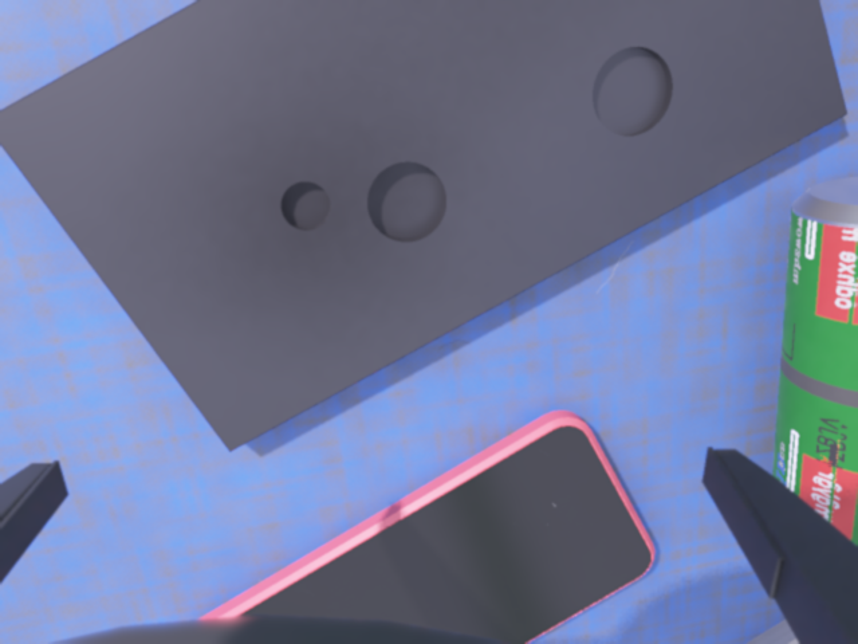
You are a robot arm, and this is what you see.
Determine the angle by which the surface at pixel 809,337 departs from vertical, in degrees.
5
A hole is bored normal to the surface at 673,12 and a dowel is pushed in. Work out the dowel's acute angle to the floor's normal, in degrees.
0
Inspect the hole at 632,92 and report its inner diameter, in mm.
23
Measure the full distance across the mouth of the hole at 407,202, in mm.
21
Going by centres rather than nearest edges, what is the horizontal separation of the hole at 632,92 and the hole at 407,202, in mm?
67
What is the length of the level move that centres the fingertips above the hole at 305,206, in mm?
32
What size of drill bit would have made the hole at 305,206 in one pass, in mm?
13
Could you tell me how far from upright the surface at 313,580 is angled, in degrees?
89
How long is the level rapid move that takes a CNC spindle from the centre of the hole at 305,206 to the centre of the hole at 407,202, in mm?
27
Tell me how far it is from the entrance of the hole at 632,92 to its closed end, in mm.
4
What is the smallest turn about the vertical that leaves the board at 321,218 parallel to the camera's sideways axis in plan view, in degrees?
27
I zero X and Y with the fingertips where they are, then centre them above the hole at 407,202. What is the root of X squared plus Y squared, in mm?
34
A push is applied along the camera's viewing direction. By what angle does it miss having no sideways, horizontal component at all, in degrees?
21
